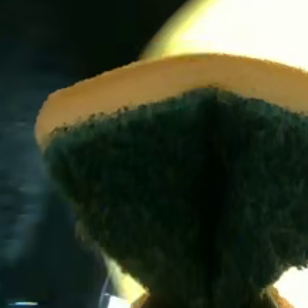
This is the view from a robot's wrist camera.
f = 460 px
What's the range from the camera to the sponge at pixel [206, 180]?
Approximately 7.1cm.
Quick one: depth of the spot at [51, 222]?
Approximately 19.3cm.
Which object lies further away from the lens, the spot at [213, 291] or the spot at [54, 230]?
The spot at [54, 230].
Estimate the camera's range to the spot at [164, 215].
Approximately 7.3cm.
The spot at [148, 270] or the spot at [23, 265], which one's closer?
The spot at [148, 270].
